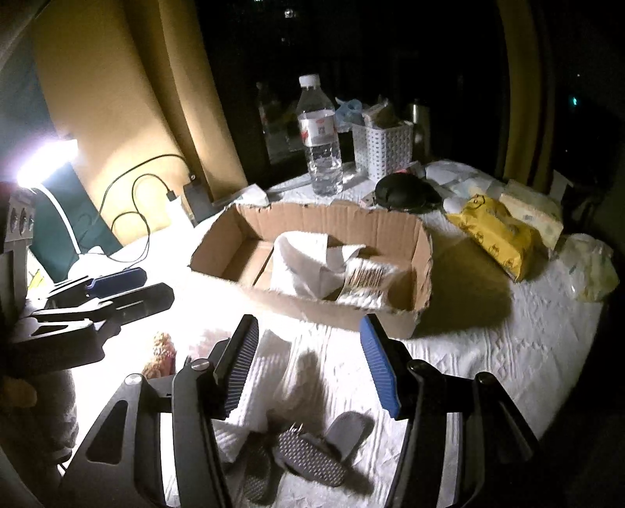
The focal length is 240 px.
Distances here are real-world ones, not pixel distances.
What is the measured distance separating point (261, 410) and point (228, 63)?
0.516m

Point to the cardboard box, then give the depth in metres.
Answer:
[324, 223], 0.304 metres

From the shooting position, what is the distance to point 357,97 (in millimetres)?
435

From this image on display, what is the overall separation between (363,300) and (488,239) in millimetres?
200

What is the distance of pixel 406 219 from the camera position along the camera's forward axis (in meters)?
0.261

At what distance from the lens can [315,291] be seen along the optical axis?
26.4cm

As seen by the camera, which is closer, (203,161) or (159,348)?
(159,348)

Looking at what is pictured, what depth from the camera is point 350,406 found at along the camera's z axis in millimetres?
187

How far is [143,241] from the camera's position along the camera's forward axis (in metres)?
0.412

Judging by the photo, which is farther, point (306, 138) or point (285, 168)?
point (285, 168)

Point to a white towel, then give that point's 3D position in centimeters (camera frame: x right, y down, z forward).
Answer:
(301, 262), at (-0.9, 0.8, 27.7)

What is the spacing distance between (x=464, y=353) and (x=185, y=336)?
1.058 feet

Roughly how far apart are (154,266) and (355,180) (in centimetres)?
42.1

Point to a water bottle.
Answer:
(320, 137)

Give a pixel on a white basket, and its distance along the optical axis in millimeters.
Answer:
[385,147], 394 millimeters

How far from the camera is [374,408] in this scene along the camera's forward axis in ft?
0.595

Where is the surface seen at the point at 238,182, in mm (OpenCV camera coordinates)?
(-141, -145, 449)

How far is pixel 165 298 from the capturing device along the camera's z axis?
133 millimetres

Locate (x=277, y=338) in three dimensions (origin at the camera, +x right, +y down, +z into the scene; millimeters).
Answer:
(-30, 79, 217)

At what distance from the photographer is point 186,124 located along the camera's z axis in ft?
1.028

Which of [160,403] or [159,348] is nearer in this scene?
[160,403]

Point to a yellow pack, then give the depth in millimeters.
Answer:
[496,235], 243 millimeters
